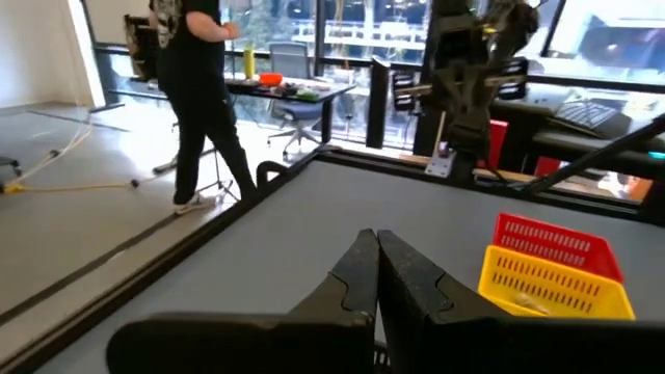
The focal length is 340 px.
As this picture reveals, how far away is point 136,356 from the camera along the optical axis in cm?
3.7

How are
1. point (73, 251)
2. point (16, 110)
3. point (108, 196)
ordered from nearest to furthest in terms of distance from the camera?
point (73, 251) < point (108, 196) < point (16, 110)

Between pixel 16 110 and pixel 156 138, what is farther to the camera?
pixel 16 110

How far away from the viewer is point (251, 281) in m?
0.454

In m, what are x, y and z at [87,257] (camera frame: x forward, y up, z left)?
(1.772, -0.354, 1.318)

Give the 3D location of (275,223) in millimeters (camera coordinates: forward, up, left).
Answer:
(588, -58, 104)

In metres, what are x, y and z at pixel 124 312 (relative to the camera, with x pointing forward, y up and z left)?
(0.395, -0.144, 0.250)

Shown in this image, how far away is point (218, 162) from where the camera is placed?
115.50 inches

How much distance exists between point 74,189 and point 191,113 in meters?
1.336

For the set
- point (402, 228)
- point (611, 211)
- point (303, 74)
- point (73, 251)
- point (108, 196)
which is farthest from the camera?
point (303, 74)

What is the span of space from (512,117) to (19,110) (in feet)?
17.510

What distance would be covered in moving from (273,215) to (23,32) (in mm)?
4748

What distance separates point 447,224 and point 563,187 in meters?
0.364

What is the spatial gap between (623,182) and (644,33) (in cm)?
239.1

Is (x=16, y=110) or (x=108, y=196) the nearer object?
(x=108, y=196)

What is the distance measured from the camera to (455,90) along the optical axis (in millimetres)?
434

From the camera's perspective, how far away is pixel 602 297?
41.2 cm

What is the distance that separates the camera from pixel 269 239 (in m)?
0.545

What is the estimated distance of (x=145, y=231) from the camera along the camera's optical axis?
6.618 feet

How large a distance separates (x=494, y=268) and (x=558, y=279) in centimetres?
7.7

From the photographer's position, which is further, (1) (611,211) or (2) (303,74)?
(2) (303,74)

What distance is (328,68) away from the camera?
10.614 ft

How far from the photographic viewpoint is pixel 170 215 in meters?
2.188
